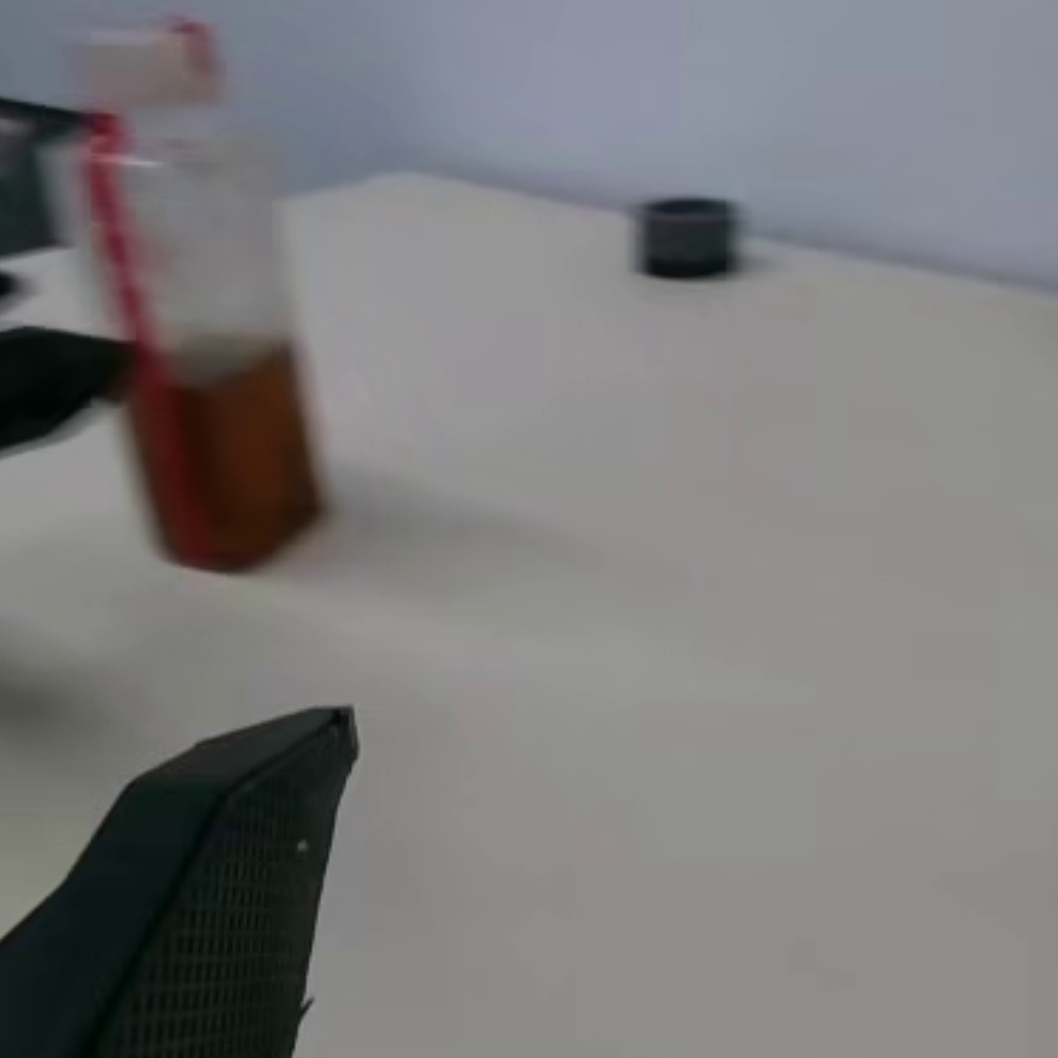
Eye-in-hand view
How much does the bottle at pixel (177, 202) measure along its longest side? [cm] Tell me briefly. Roughly 16.5 cm.
